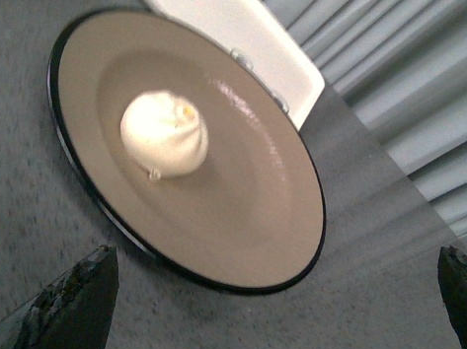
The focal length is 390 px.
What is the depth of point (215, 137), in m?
0.31
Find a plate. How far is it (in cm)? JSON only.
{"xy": [239, 225], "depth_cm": 26.9}
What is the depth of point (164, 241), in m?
0.19
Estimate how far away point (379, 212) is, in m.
0.53
